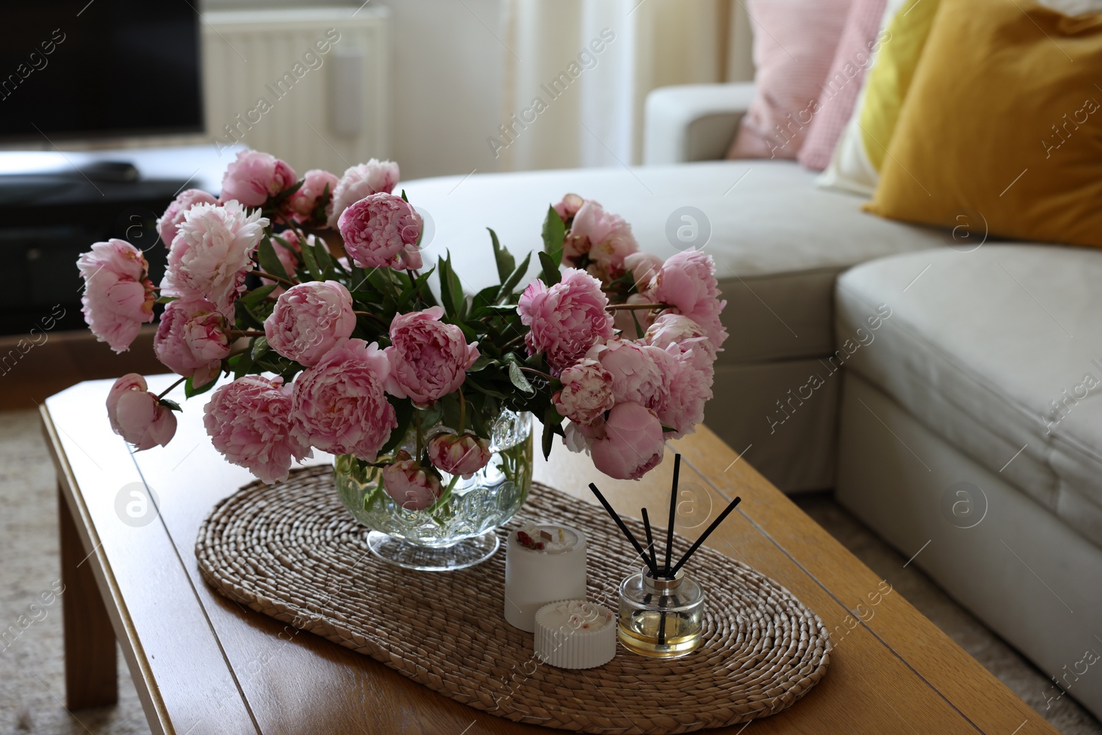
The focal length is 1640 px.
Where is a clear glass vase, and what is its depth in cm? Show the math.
Location: (451, 510)
Edges: (369, 528), (530, 470)
Size in pixels = √((530 − 369)² + (528 − 470)²) = 171 px
True size ≈ 14.4 cm
Distance = focal length × true size ÷ size in pixels = 1640 × 14.4 ÷ 171 = 138.1 cm
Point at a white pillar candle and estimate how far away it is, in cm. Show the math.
Location: (543, 571)
Edges: (512, 625), (567, 525)
Size in pixels = √((567 − 512)² + (625 − 525)²) = 114 px
True size ≈ 9.2 cm
Distance = focal length × true size ÷ size in pixels = 1640 × 9.2 ÷ 114 = 132.4 cm
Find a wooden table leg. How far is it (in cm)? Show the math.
Location: (84, 624)
Edges: (60, 487), (97, 705)
Size in pixels = √((97 − 60)² + (705 − 487)²) = 221 px
True size ≈ 23.9 cm
Distance = focal length × true size ÷ size in pixels = 1640 × 23.9 ÷ 221 = 177.4 cm
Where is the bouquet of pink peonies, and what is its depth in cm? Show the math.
Location: (394, 336)
Edges: (86, 301), (712, 358)
Size in pixels = √((712 − 86)² + (358 − 301)²) = 629 px
True size ≈ 47.6 cm
Distance = focal length × true size ÷ size in pixels = 1640 × 47.6 ÷ 629 = 124.1 cm
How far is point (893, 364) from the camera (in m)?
2.064
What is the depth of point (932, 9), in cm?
241.3
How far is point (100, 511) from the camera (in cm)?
151.1
